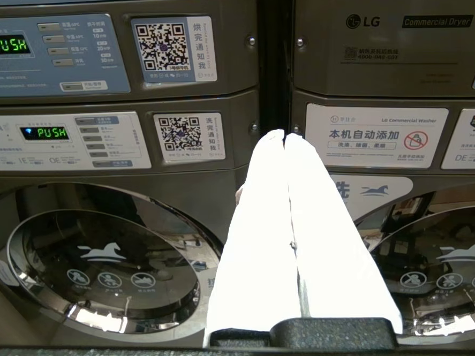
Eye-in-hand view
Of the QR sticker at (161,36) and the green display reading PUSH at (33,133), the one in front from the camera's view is the QR sticker.
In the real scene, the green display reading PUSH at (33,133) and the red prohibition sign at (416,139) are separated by 23.1 inches, point to point.
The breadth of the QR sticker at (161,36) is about 2.5 inches.
